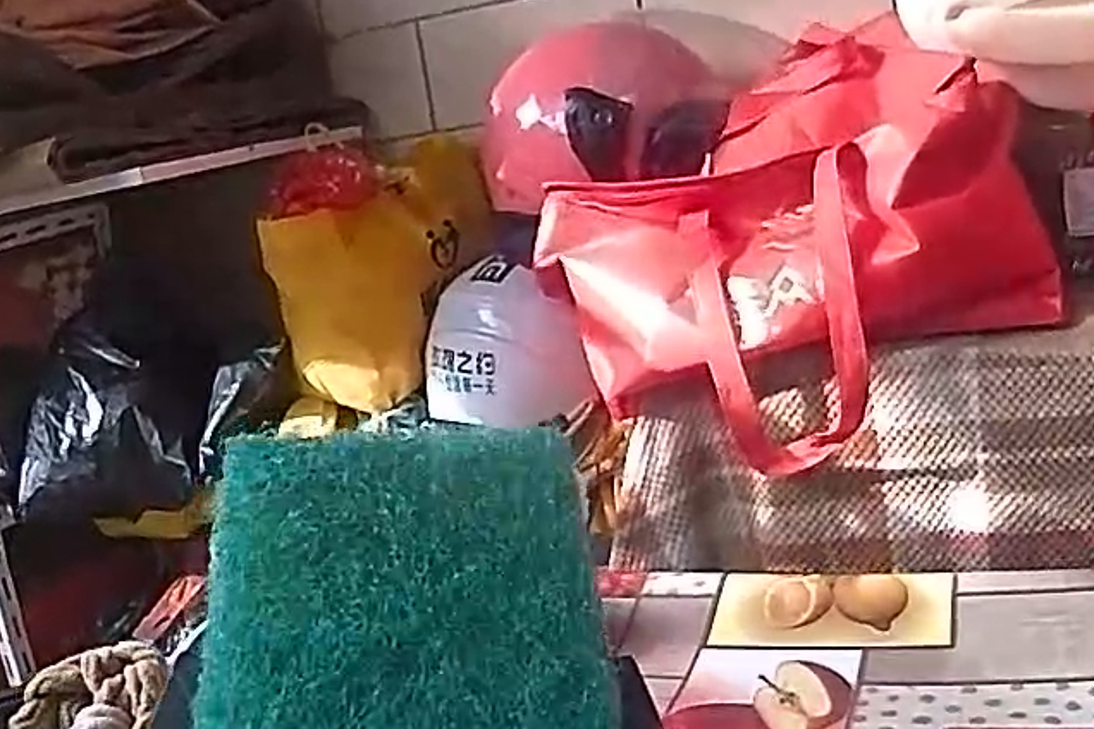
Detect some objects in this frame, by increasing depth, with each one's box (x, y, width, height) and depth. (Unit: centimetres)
red plastic bag: [537, 22, 526, 454], 69.0 cm
pink helmet: [480, 21, 248, 194], 89.0 cm
white helmet: [427, 253, 170, 173], 99.7 cm
red plastic bag: [261, 146, 121, 72], 101.9 cm
yellow plastic bag: [256, 138, 234, 276], 104.2 cm
black plastic bag: [14, 308, 198, 215], 112.6 cm
black plastic bag: [196, 342, 100, 141], 112.7 cm

